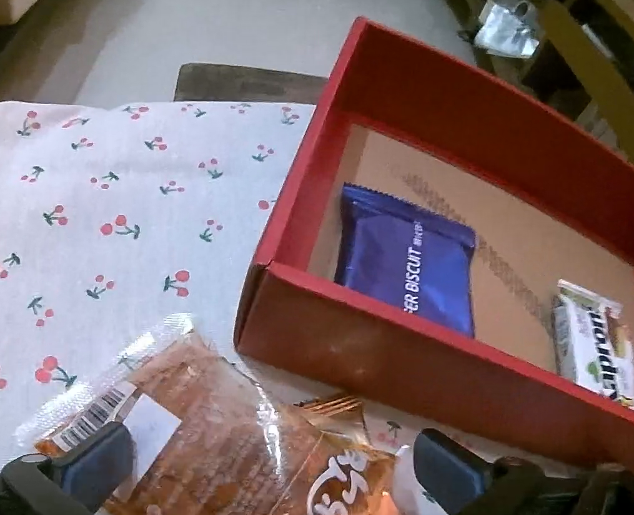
Of the point at [353, 16] and the point at [227, 479], which sits deeper in the scene? Answer in a sentence.

The farther one is the point at [353, 16].

The point at [172, 224] is how far from the camera? (Unit: inches) Answer in a sentence.

It's 8.6 in away.

Measure the point at [70, 318] to the point at [353, 16], straight line. (Unit: inches) Tell me briefly.

41.3 in or so.

Work out how far the point at [538, 310] is from the camera's viewpoint. (Unit: inches) Tell me briefly.

10.0 in, roughly.

Distance from camera: which is greater, the point at [467, 370] or the point at [70, 318]? Answer in a sentence.

The point at [70, 318] is more distant.

Depth of the point at [277, 386] from the viewer? (Unit: inches) Tell me briefly.

Somewhere near 7.4 in.

Using depth, how far is the point at [538, 310] from the point at [227, 479]? (Unit: inches) Tell me briefly.

Around 8.0 in, point to point.

